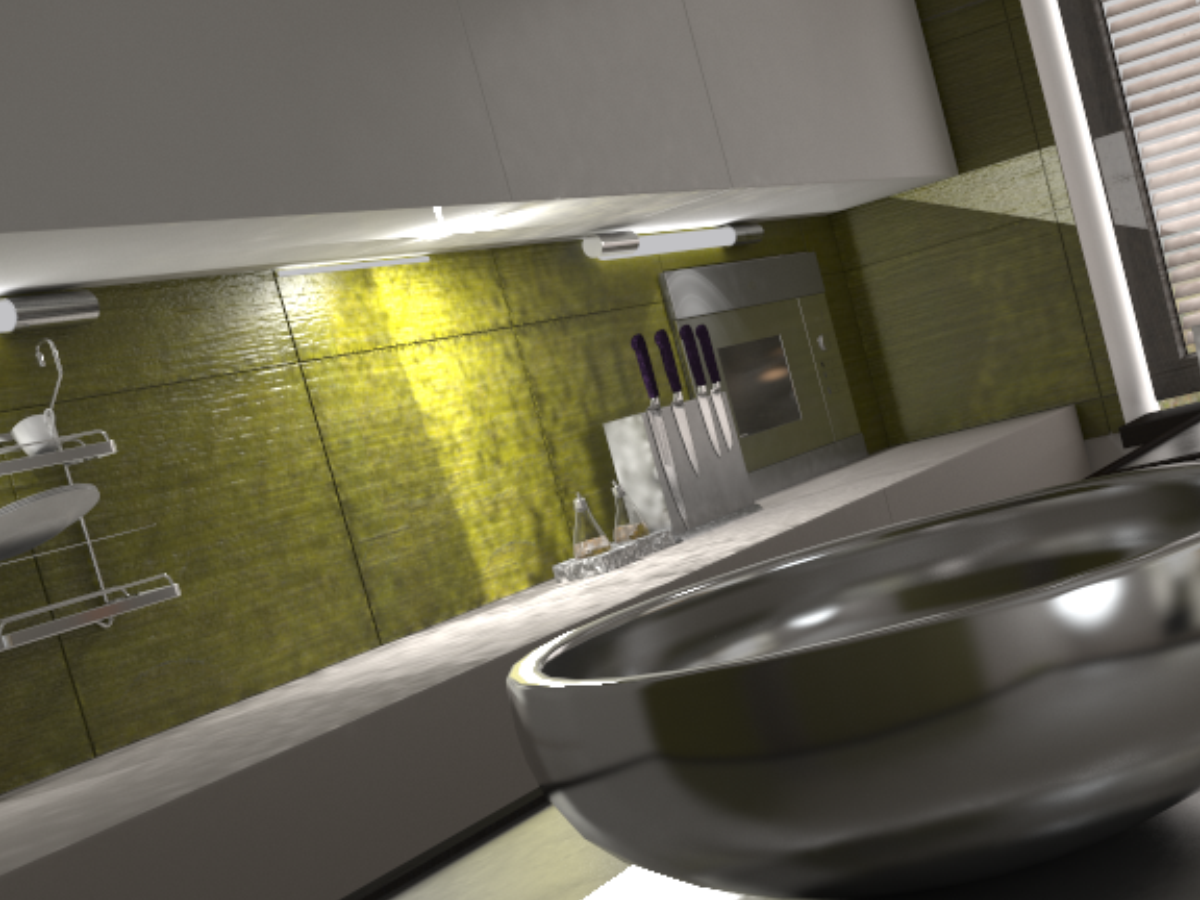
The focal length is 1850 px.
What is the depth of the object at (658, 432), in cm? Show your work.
Opposite edges: (637, 334), (683, 531)
True size ~ 33.9 cm
Apparent size = sqrt((683 - 637)**2 + (531 - 334)**2) = 202 px
Depth = focal length * true size / apparent size = 1850 * 33.9 / 202 = 310.5 cm
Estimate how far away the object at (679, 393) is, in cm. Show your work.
Opposite edges: (660, 329), (697, 474)
True size ~ 25.5 cm
Apparent size = sqrt((697 - 660)**2 + (474 - 329)**2) = 150 px
Depth = focal length * true size / apparent size = 1850 * 25.5 / 150 = 314.5 cm
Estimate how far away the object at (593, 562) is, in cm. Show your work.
Opposite edges: (554, 576), (642, 549)
True size ~ 14.5 cm
Apparent size = sqrt((642 - 554)**2 + (576 - 549)**2) = 92 px
Depth = focal length * true size / apparent size = 1850 * 14.5 / 92 = 291.6 cm
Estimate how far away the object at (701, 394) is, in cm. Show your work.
Opposite edges: (683, 325), (722, 453)
True size ~ 23.5 cm
Apparent size = sqrt((722 - 683)**2 + (453 - 325)**2) = 134 px
Depth = focal length * true size / apparent size = 1850 * 23.5 / 134 = 324.4 cm
